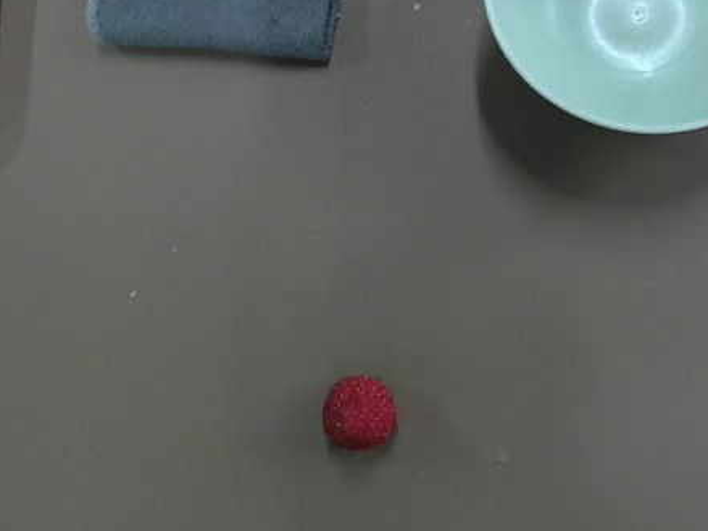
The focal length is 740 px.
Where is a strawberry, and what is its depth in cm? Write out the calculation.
Location: (360, 412)
Edge pixels: (359, 376), (359, 449)
Span in pixels = 449 - 376 = 73 px
Actual span ≈ 2.9 cm
Depth = focal length · actual span / span in pixels = 740 · 2.9 / 73 = 29.4 cm
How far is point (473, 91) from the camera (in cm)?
35.1
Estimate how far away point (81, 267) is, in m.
0.360
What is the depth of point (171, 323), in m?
0.351
